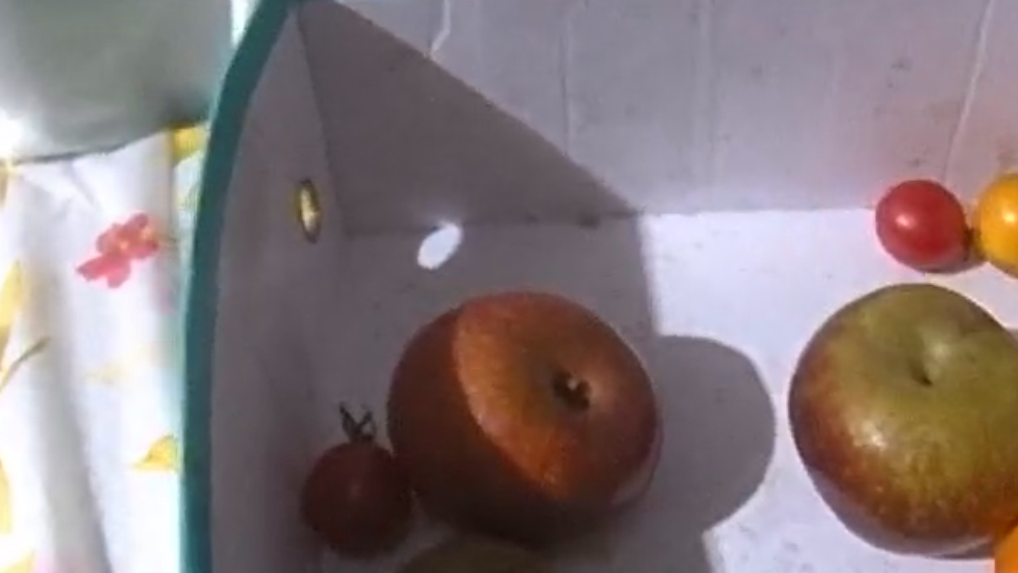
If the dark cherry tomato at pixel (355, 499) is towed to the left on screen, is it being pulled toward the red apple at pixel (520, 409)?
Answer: No
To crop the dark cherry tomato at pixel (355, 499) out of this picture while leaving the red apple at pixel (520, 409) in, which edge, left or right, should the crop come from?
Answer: Left
